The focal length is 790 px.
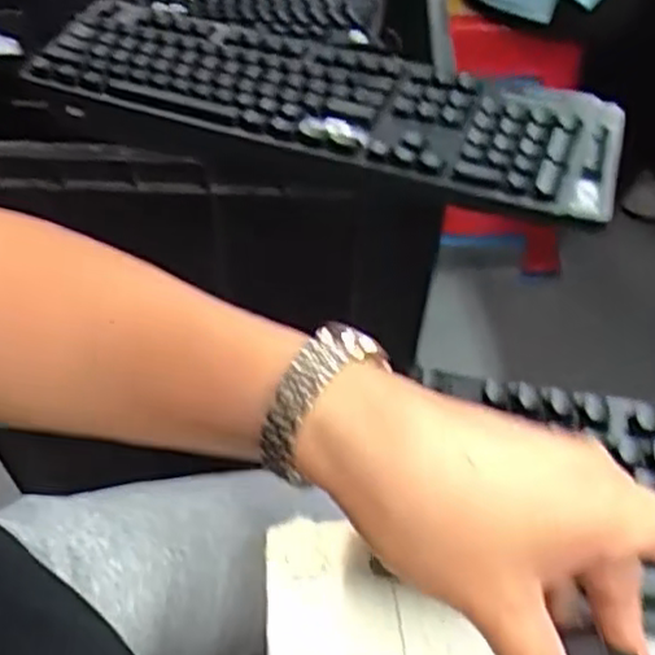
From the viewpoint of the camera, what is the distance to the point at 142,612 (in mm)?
503

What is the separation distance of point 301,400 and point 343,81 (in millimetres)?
438

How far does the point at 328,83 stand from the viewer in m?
0.63

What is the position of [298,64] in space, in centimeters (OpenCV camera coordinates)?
(-2.3, -21.1, 64.5)

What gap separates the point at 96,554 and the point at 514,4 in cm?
103.5

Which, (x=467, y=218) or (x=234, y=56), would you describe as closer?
(x=234, y=56)

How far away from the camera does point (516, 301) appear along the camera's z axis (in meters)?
1.98

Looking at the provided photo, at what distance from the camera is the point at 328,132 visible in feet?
1.99

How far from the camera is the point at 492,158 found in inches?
22.50

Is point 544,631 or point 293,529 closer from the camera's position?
point 544,631

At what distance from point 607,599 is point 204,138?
0.46m

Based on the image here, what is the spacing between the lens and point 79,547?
0.50 meters

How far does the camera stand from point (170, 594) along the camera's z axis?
51.7 cm

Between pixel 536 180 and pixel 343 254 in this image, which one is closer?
pixel 536 180

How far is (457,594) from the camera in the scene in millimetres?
253

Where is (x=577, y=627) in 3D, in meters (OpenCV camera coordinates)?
(0.089, 0.106, 0.280)

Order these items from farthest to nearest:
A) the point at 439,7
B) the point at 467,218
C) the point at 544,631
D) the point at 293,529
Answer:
1. the point at 467,218
2. the point at 439,7
3. the point at 293,529
4. the point at 544,631

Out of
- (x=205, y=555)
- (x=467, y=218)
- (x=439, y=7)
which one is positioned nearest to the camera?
(x=205, y=555)

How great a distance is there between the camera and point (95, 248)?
32.3 cm

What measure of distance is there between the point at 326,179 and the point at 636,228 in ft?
4.33

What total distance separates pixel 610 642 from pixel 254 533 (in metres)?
0.33

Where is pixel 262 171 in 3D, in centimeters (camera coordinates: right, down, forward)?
(-5.2, -12.3, 63.5)

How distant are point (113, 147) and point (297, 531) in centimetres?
36.7
